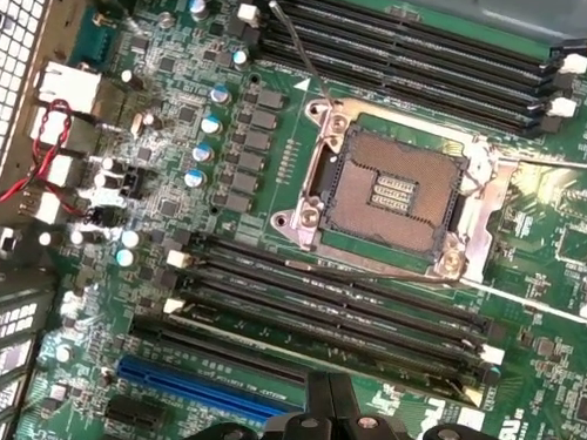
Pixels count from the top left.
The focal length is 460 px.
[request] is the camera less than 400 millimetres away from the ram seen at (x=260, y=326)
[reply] Yes
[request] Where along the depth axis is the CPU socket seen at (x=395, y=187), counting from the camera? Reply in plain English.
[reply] Measured from the camera, the CPU socket seen at (x=395, y=187) is 222 millimetres away.
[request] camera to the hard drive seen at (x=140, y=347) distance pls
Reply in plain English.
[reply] I don't see the hard drive anywhere in the frame.
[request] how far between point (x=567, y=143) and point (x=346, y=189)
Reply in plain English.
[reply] Measured in 3D, the distance from point (x=567, y=143) to point (x=346, y=189) is 109 millimetres.
